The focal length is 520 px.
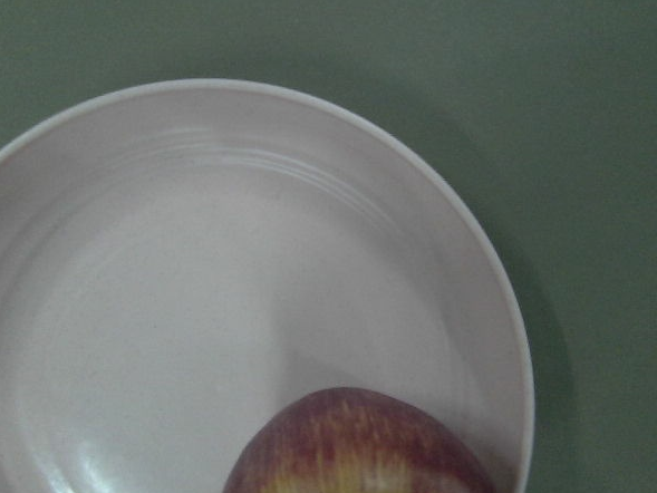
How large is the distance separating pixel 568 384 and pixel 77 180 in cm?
18.4

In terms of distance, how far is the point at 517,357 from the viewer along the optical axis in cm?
16.3

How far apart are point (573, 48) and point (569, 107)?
0.073 ft

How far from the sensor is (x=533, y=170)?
189 mm

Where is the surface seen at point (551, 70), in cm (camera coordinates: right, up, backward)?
(8.2, 6.4, -19.0)

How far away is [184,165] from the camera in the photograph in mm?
177

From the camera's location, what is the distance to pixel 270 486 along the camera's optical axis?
0.441ft

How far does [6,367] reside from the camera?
175 mm

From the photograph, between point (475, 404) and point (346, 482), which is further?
point (475, 404)

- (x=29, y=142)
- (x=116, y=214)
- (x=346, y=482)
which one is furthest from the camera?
(x=116, y=214)

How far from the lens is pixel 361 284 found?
0.180 metres

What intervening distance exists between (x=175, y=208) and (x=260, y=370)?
64mm

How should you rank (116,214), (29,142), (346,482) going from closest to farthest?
(346,482), (29,142), (116,214)

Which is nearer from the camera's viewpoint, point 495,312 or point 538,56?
point 495,312

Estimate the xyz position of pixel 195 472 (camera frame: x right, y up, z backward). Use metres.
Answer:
(-0.046, -0.078, -0.178)

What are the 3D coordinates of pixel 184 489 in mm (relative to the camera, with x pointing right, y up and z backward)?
(-49, -83, -177)

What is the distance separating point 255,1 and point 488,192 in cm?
11.0

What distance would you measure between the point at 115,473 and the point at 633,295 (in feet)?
0.633

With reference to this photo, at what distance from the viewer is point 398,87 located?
0.619 feet

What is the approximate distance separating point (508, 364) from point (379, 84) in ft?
0.349

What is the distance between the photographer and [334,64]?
0.188 m

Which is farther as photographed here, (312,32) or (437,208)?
(312,32)

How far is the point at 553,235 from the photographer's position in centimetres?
18.9
